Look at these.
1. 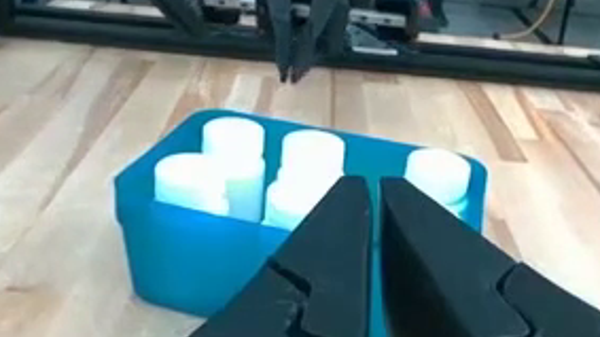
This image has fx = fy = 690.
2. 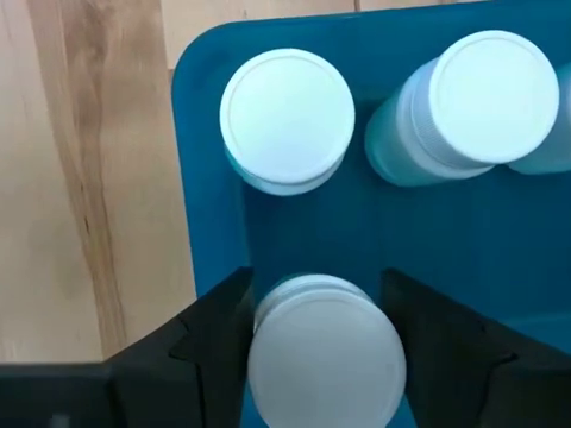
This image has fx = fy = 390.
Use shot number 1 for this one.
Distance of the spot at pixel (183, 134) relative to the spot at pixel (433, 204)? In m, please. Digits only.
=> 0.318
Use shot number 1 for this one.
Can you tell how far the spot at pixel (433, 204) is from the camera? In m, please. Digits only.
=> 0.094
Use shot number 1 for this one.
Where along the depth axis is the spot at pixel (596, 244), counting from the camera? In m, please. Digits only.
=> 0.463
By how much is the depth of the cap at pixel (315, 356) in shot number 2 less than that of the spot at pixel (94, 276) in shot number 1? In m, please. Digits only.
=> 0.313
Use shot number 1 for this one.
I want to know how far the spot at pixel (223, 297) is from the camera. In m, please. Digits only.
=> 0.356
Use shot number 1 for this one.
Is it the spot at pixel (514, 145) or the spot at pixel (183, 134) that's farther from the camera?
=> spot at pixel (514, 145)
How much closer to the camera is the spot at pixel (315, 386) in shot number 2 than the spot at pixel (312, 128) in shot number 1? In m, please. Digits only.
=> 0.332
